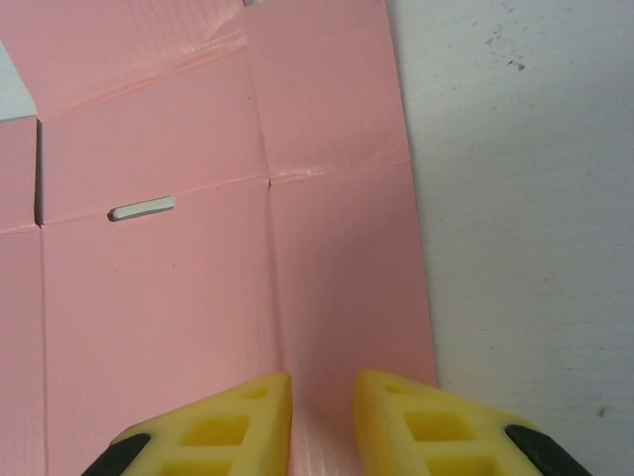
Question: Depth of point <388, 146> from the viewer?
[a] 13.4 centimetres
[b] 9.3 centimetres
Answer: b

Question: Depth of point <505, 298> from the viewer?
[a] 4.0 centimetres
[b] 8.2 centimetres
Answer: b

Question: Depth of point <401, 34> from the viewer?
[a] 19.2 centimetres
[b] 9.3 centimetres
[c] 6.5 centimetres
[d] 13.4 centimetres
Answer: b

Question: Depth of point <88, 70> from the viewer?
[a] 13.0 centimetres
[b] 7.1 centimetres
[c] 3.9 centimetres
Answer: a

